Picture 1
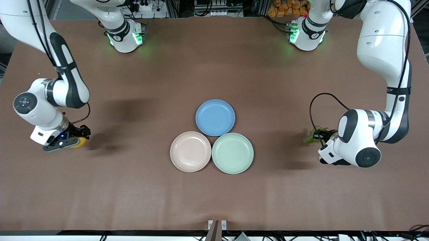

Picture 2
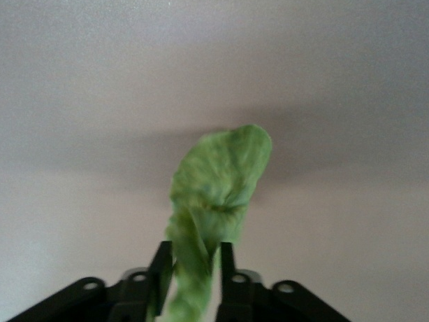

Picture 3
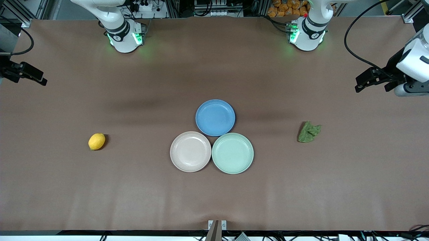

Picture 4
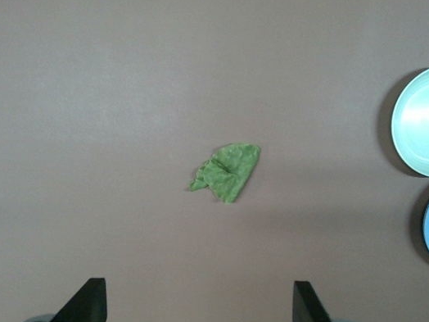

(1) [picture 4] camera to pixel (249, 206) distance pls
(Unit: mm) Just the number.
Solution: 593
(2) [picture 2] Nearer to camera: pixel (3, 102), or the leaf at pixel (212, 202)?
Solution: leaf at pixel (212, 202)
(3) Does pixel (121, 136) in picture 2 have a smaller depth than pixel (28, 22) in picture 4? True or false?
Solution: True
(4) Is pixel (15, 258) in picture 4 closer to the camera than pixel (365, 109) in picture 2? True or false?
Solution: False
